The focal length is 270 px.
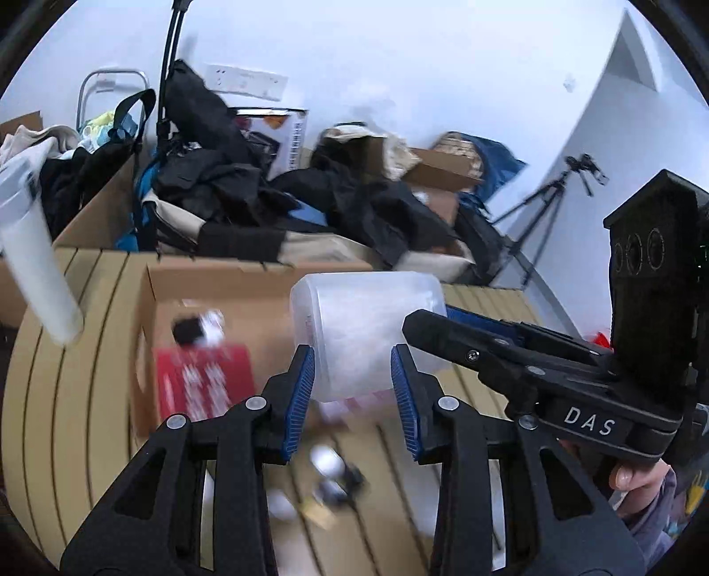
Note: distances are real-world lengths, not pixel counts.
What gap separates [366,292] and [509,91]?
115.5cm

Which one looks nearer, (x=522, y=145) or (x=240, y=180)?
(x=240, y=180)

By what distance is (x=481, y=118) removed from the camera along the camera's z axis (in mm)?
827

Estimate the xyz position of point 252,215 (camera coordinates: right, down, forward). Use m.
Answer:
(-0.175, -0.118, 0.450)

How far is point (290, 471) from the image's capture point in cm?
22.9

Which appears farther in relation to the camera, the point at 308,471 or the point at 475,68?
the point at 475,68

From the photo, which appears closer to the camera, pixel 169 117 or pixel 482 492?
pixel 482 492

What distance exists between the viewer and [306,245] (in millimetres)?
489

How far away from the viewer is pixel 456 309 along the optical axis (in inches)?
6.21

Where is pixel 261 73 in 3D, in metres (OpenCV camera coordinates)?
(-0.264, -0.611, 0.593)

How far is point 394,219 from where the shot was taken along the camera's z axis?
1.645ft

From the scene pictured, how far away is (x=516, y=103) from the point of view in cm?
79.0

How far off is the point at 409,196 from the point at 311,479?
1.527 ft

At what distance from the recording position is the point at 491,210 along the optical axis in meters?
1.165

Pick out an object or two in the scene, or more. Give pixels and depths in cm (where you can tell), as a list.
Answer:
- cardboard box [231, 301]: 34.2 cm
- translucent plastic container [367, 332]: 13.4 cm
- slatted table [66, 377]

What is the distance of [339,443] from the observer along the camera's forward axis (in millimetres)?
271

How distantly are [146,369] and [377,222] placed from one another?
43.6cm

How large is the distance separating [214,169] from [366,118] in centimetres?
54.8
